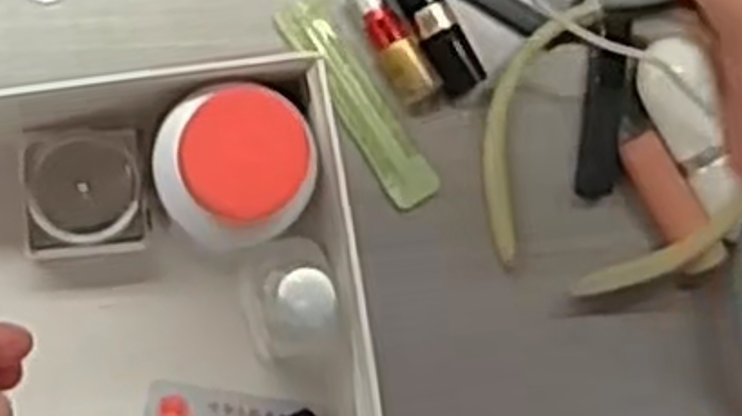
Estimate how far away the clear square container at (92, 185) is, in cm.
57.6
